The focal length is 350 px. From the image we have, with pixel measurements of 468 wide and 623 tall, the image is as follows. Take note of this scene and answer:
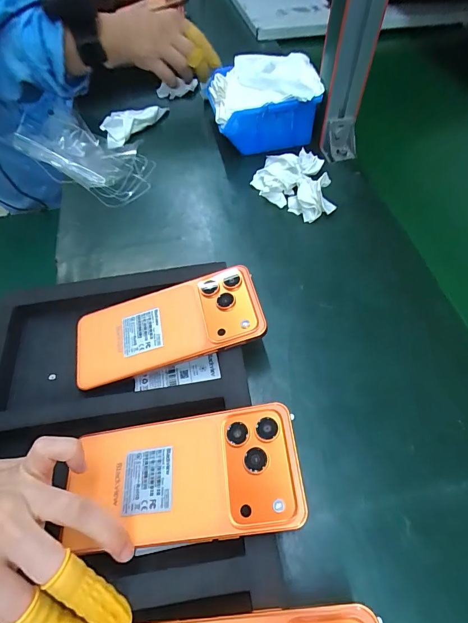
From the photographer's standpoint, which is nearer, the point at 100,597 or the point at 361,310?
the point at 100,597

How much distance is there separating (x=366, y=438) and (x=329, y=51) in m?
0.432

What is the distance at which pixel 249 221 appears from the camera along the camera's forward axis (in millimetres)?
417

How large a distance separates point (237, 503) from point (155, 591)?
6.6 cm

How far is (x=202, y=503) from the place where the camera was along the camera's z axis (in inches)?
8.82

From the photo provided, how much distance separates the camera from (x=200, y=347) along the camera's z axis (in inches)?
11.25

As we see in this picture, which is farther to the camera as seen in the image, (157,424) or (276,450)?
(157,424)

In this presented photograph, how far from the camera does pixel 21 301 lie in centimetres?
32.1

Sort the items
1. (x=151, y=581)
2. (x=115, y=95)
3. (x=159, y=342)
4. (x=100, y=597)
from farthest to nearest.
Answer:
(x=115, y=95) → (x=159, y=342) → (x=151, y=581) → (x=100, y=597)

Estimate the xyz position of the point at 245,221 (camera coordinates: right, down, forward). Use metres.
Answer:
(0.014, -0.109, 0.420)

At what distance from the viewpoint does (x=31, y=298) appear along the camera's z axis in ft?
1.058

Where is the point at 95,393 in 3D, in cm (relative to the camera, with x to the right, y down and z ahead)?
(-11.0, 6.5, 27.8)

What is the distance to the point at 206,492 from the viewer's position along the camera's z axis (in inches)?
8.94

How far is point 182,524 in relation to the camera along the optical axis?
0.220 m

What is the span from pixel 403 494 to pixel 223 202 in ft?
1.153

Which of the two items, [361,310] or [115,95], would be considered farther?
[115,95]

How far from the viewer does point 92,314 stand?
1.058 ft

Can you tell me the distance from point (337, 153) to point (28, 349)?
1.404 ft

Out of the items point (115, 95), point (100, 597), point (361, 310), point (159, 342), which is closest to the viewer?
point (100, 597)

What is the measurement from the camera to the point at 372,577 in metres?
0.226

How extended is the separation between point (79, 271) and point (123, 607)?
308 mm

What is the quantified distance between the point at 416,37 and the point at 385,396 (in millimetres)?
675

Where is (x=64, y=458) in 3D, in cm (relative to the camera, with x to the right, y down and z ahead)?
(-10.3, 9.0, 21.4)
